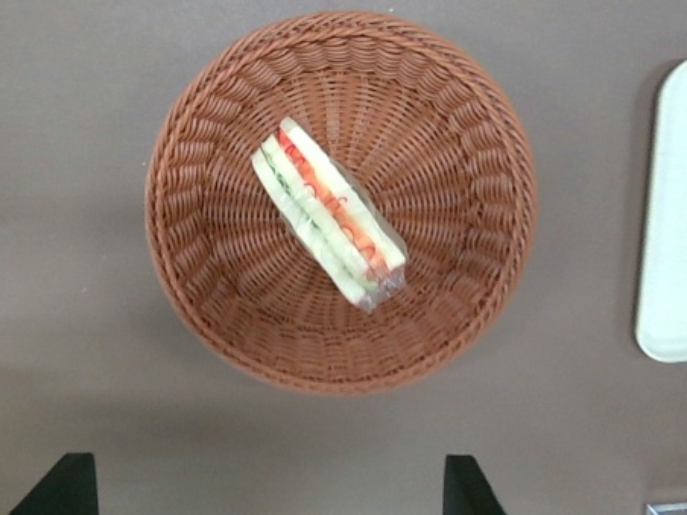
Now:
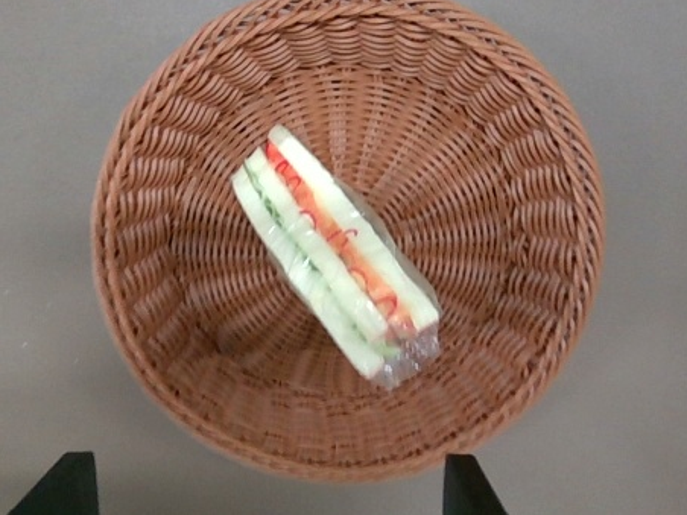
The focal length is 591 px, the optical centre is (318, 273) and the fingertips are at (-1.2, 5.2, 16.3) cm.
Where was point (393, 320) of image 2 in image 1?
[372, 262]
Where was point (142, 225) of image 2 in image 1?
[181, 194]
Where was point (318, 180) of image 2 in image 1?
[318, 159]
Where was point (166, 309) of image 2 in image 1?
[199, 260]
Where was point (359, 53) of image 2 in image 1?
[349, 61]
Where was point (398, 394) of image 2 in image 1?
[381, 328]
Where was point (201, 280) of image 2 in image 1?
[226, 237]
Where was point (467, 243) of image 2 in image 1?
[434, 209]
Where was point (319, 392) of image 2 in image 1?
[318, 327]
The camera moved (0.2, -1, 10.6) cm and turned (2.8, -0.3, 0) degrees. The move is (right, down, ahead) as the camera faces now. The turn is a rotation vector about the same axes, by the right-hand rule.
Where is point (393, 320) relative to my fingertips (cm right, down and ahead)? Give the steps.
In image 1: (372, 262)
Lens distortion: small
With the camera's turn undone = (372, 262) rotated by (-2.8, 0.3, 0) degrees = (375, 291)
Disparity in y = 291 − 320 = -29 px
Pixels from centre = 291 − 273 = 18 px
Depth = (focal length × move down − pixels from centre × move ahead) / disparity = (591 × (-1) − 18 × 10.6) / (-29) = (-591 − 190.8) / (-29) = -781.8 / (-29) = 27.0 cm
Right of the camera = (x − centre x) × depth / focal length = (393 − 318) × 27.0 / 591 = 3.4 cm
Down from the camera = (y − centre y) × depth / focal length = (320 − 273) × 27.0 / 591 = 2.1 cm
From the fingertips = (right, down, depth) − fingertips = (3.4, 2.1, 27.0) − (-1.2, 5.2, 16.3) = (4.6, -3.1, 10.7) cm
Between the fingers? no
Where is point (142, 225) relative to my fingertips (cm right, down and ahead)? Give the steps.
In image 1: (181, 194)
Lens distortion: small
With the camera's turn undone = (181, 194) rotated by (-2.8, 0.3, 0) degrees = (185, 223)
Disparity in x = 185 − 142 = 43 px
Pixels from centre = 185 − 318 = -133 px
Depth = (focal length × move right − pixels from centre × move ahead) / disparity = (591 × 0.2 − (-133) × 10.6) / 43 = (118.2 − (-1409.8)) / 43 = 1528 / 43 = 35.5 cm
Right of the camera = (x − centre x) × depth / focal length = (142 − 318) × 35.5 / 591 = -10.6 cm
Down from the camera = (y − centre y) × depth / focal length = (225 − 273) × 35.5 / 591 = -2.9 cm
From the fingertips = (right, down, depth) − fingertips = (-10.6, -2.9, 35.5) − (-1.2, 5.2, 16.3) = (-9.4, -8.1, 19.2) cm
Between the fingers? no
